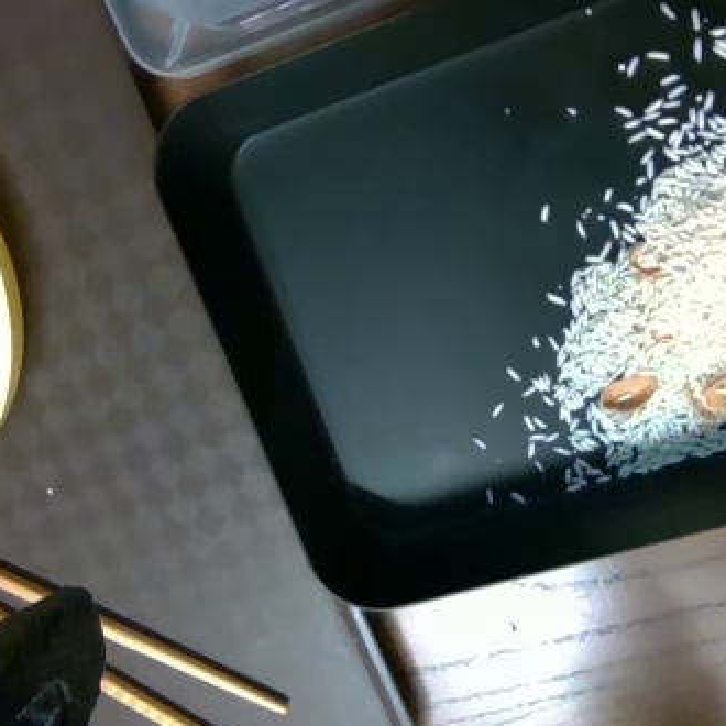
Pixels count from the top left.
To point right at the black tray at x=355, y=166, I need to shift 0.03 m to the left and 0.04 m up.
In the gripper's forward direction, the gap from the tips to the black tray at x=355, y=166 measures 0.20 m.
